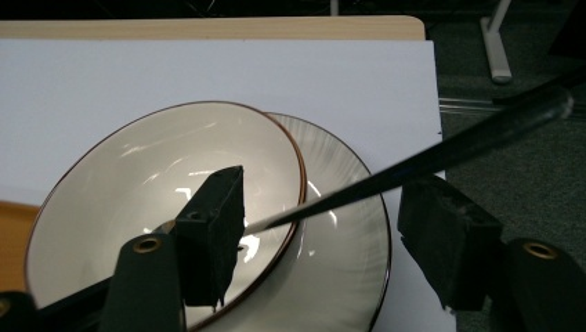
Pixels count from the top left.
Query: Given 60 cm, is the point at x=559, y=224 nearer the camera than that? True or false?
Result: False
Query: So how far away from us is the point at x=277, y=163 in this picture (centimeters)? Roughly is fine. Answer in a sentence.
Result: From where the picture was taken, the point at x=277, y=163 is about 15 cm away.
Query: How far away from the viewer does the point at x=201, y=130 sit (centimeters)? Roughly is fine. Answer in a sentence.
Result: In camera coordinates, the point at x=201, y=130 has a depth of 16 cm.
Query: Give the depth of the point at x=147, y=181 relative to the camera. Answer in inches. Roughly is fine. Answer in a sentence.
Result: The range from the camera to the point at x=147, y=181 is 6 in.
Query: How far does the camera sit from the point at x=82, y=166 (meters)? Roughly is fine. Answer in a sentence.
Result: The estimated depth of the point at x=82, y=166 from the camera is 0.14 m.
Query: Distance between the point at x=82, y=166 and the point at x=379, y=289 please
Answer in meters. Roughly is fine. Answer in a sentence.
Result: The point at x=379, y=289 lies at a distance from the point at x=82, y=166 of about 0.16 m.
